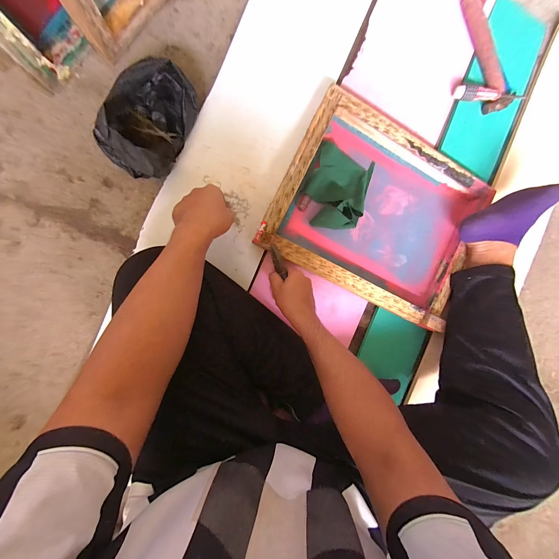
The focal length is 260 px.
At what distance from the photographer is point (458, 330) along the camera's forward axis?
53.9cm

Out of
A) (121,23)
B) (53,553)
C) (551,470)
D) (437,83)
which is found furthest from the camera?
(437,83)

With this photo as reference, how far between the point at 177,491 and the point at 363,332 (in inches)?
18.54

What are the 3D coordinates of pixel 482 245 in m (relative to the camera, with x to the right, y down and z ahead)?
(0.440, -0.074, 0.554)

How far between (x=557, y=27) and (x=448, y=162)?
0.475 meters

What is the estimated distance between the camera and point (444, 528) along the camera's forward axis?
0.233 meters

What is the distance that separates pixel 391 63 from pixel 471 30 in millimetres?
201

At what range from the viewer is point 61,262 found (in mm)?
490

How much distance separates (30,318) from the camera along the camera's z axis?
19.05 inches

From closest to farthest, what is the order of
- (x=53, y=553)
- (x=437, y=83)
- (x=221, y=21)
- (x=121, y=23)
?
(x=53, y=553), (x=121, y=23), (x=221, y=21), (x=437, y=83)

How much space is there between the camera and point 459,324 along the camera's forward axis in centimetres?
54.2

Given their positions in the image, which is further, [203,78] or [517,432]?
[203,78]

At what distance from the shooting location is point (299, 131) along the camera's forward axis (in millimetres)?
539

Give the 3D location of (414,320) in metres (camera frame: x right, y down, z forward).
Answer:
(0.309, 0.093, 0.583)

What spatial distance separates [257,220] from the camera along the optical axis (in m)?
0.547

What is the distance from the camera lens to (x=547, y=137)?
724 mm

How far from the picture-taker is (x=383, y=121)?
1.804ft

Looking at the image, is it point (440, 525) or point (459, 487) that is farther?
point (459, 487)

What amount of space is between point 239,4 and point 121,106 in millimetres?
340

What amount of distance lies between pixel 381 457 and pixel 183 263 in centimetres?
35.3

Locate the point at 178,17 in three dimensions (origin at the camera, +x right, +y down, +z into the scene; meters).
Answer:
(-0.195, -0.506, 0.493)

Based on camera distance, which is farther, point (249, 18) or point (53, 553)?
point (249, 18)

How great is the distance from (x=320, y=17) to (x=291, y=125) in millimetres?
244
